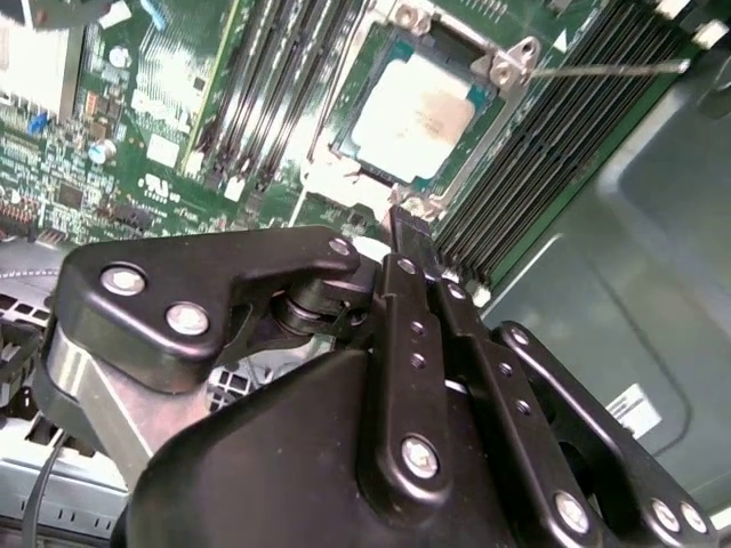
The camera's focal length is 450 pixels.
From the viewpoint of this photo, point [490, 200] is 8.7 in away.
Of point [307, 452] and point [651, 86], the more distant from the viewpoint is point [651, 86].
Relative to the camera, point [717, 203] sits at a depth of 6.1 in.
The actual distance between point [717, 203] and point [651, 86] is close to 2.6 in.
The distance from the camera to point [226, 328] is 3.0 in.
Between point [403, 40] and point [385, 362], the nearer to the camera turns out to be point [385, 362].
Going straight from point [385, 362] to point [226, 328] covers 1.1 in.
